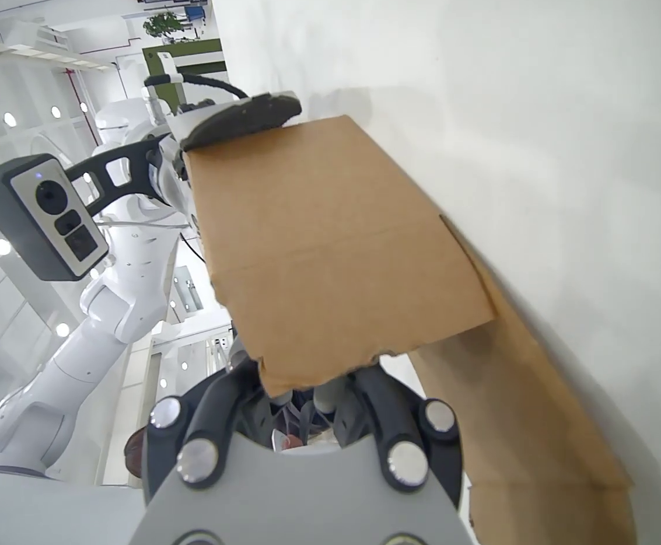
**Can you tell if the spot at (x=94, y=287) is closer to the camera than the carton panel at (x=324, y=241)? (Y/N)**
N

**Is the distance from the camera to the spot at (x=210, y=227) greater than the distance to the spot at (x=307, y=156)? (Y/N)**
N

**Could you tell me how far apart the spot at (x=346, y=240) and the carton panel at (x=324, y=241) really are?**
~0.008 metres

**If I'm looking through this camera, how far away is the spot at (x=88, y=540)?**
~0.277 metres

